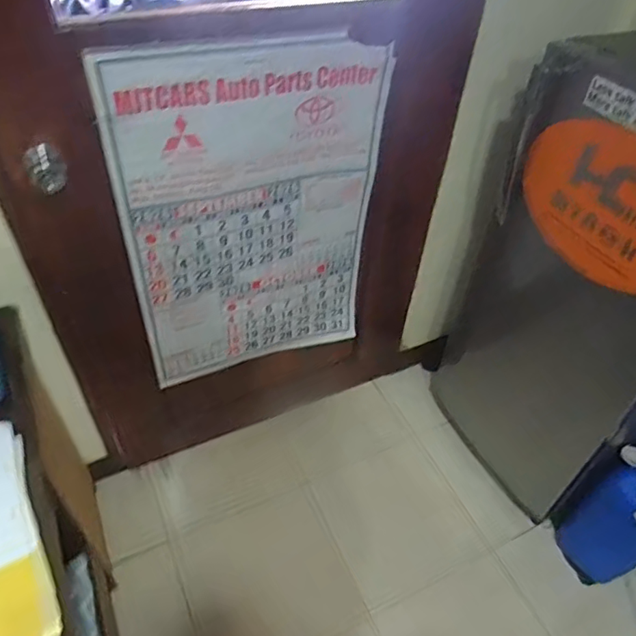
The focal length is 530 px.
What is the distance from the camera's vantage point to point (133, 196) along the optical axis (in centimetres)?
97.1

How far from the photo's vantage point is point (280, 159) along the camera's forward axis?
105.3 cm

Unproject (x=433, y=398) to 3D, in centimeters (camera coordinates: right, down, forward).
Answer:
(39.5, 27.6, 181.0)

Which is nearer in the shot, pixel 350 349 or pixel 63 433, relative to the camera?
pixel 63 433

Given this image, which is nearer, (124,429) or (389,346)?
(124,429)

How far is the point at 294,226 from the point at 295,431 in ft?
2.209

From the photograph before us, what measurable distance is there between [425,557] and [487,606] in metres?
0.184

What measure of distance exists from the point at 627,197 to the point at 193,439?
120.8cm

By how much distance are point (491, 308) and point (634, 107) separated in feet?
2.255

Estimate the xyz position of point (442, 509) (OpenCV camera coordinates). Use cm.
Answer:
(34.7, 53.4, 147.5)

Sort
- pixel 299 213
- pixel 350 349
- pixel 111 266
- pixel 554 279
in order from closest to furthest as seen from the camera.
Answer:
pixel 111 266 → pixel 299 213 → pixel 554 279 → pixel 350 349

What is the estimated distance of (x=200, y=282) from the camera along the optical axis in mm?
1170

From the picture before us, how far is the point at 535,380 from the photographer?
144.8 cm

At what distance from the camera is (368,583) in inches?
55.48

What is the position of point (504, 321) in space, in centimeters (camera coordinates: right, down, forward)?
(51.2, 0.8, 145.0)

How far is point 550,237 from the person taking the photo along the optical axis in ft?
3.662

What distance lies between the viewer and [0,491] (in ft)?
2.419

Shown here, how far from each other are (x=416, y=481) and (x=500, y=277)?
24.48 inches

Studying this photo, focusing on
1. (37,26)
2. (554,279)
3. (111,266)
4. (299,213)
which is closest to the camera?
(37,26)

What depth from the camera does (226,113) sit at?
37.22 inches

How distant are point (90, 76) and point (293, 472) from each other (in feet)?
3.730

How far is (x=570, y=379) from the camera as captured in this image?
1.366m

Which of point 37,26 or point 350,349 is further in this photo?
point 350,349
